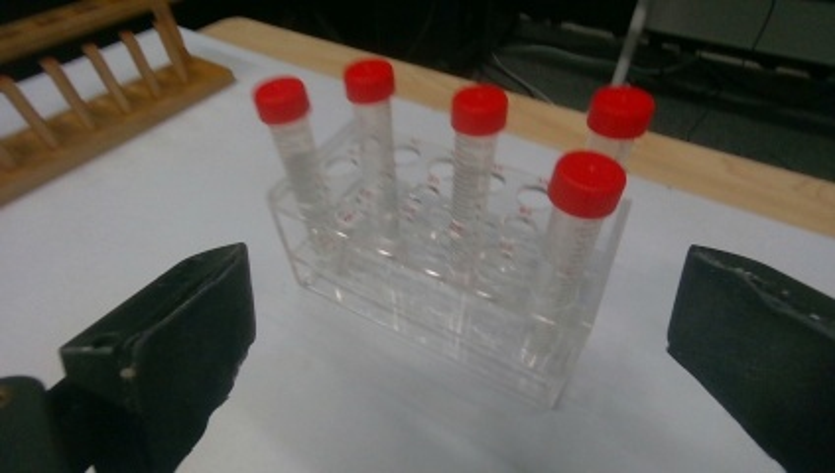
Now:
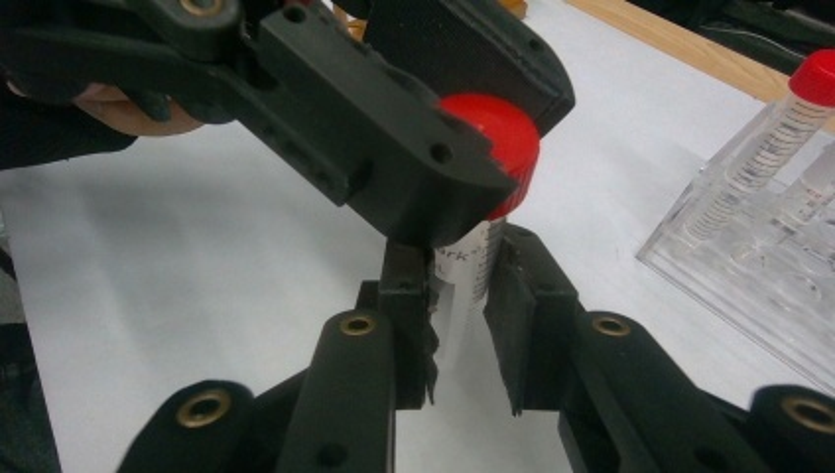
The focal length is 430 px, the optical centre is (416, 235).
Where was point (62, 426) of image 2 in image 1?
out of view
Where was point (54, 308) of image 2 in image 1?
out of view
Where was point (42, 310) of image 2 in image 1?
out of view
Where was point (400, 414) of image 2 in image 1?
out of view
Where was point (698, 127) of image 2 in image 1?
hidden
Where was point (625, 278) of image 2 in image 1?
[288, 310]
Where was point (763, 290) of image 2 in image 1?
[391, 287]
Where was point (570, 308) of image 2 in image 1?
on the gripper
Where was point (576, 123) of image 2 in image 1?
[267, 170]
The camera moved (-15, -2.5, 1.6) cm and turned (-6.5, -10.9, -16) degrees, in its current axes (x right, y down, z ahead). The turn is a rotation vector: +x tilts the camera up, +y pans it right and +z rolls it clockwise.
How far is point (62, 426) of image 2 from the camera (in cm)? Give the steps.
Same point in image 1: out of view, so can't triangulate
Estimated depth ≈ 19.0 cm
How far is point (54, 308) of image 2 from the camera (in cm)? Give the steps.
Same point in image 1: out of view, so can't triangulate
Estimated depth ≈ 22.5 cm
